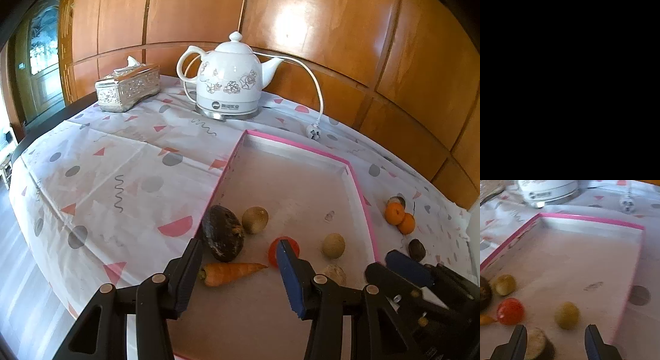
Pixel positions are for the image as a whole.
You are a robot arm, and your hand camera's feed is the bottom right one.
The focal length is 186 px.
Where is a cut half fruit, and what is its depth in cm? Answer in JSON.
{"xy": [537, 345], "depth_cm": 14.8}
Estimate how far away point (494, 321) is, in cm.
20.1
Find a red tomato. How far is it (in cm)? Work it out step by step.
Pixel: (510, 307)
Opposite edges: (496, 311), (525, 311)
Span in the image = 525 - 496 = 29 px
Real span ≈ 3.0 cm
Distance from the camera = focal length × real span / span in the image = 186 × 3.0 / 29 = 19.2 cm
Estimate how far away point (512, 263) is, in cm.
27.3
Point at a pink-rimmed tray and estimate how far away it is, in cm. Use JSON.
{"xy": [628, 281], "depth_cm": 21.0}
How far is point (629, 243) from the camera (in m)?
0.256
